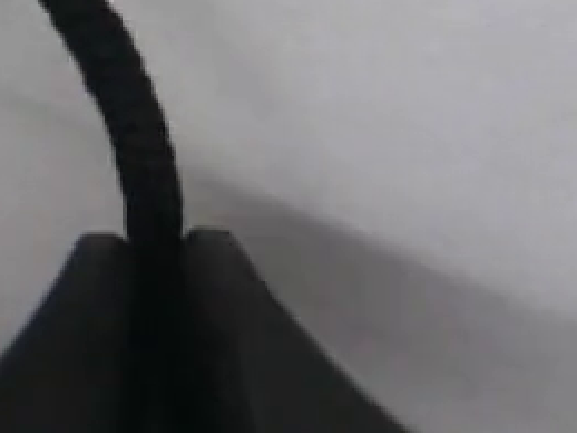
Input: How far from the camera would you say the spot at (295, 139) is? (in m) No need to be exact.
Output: around 0.17 m
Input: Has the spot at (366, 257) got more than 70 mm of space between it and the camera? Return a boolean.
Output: true
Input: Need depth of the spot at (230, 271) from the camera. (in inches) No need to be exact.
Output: around 4 in
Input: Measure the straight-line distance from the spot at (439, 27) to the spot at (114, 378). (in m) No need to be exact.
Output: around 0.09 m
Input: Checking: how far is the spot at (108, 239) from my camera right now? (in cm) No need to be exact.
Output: around 12 cm
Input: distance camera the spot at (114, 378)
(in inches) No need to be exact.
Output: around 3 in
